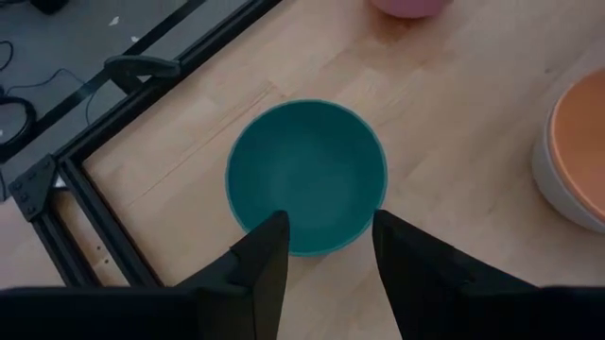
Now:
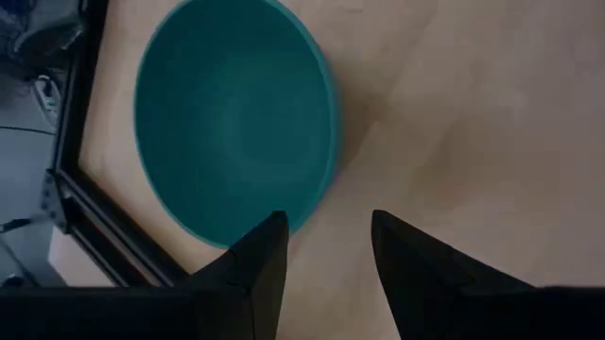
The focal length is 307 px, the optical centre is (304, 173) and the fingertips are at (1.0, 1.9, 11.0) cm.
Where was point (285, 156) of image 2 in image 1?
[314, 213]
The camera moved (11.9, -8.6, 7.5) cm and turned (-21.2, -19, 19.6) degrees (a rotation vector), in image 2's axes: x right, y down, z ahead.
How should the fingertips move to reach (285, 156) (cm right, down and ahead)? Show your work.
Same point in image 1: (314, 213)
Lens distortion: small
Without the rotation = (314, 213) rotated by (21.2, 19, -19.6) degrees = (415, 72)
Shift in x = 415 - 285 = 130 px
Pixels from centre = 415 - 304 = 111 px
Depth = (focal length · move right - pixels from centre · move ahead) / shift = (307 · 11.9 - 111 · 7.5) / 130 = (3653.3 - 832.5) / 130 = 2820.8 / 130 = 21.7 cm
Right of the camera = (x - centre x) · depth / focal length = (285 - 304) · 21.7 / 307 = -1.3 cm
Down from the camera = (y - centre y) · depth / focal length = (156 - 173) · 21.7 / 307 = -1.2 cm
From the fingertips = (right, down, depth) - fingertips = (-1.3, -1.2, 21.7) - (1.0, 1.9, 11.0) = (-2.3, -3.1, 10.7) cm
Between the fingers? no
